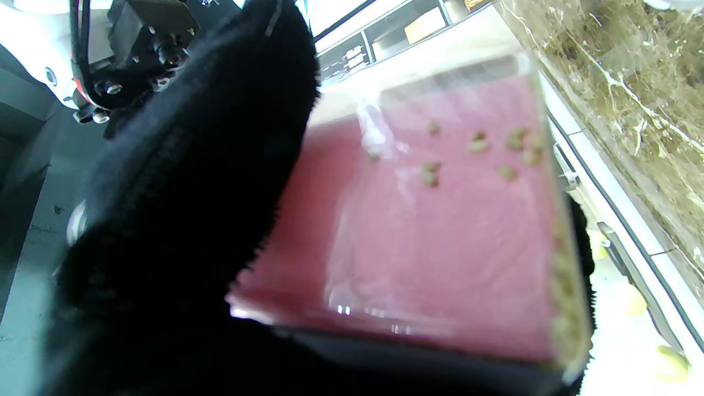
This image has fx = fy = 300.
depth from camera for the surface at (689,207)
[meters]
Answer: Approximately 0.308 m.
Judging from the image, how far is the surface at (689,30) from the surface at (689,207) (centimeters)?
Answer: Approximately 19.4 cm.
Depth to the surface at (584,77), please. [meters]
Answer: Approximately 0.398 m.
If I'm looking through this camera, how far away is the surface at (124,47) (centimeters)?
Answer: Approximately 18.6 cm.
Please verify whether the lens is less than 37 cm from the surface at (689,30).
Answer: Yes.
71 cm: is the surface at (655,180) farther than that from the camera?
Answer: No.
